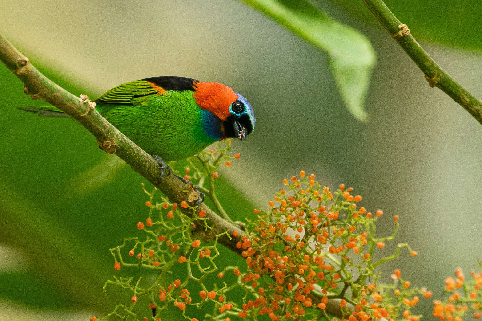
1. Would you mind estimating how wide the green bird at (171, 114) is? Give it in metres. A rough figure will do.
Approx. 0.05 metres.
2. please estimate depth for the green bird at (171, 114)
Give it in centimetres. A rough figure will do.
Approx. 32 centimetres.
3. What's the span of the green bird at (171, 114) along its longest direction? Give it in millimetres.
Approx. 118 millimetres.
